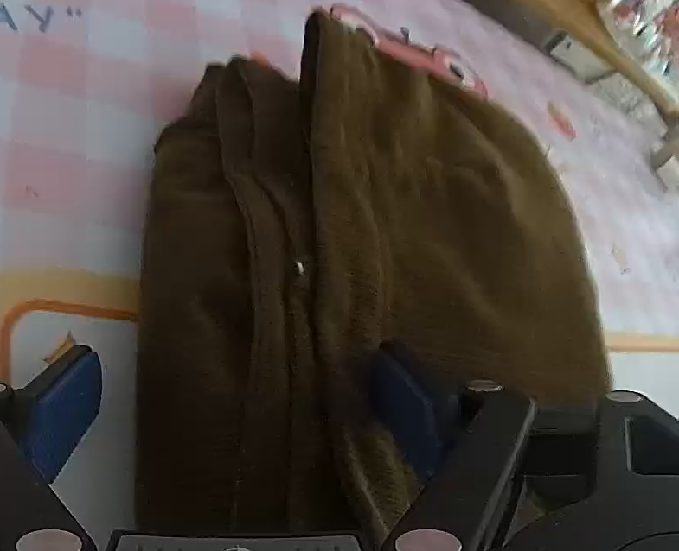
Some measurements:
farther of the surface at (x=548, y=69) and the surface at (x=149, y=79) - The surface at (x=548, y=69)
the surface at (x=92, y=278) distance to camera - 0.18 meters
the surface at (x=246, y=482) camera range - 0.13 meters
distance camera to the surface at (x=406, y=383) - 0.13 meters
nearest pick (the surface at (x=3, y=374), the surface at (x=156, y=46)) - The surface at (x=3, y=374)
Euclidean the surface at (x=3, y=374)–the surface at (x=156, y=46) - 0.15 meters
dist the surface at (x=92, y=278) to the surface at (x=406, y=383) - 0.10 meters
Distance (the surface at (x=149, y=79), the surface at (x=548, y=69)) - 0.46 meters
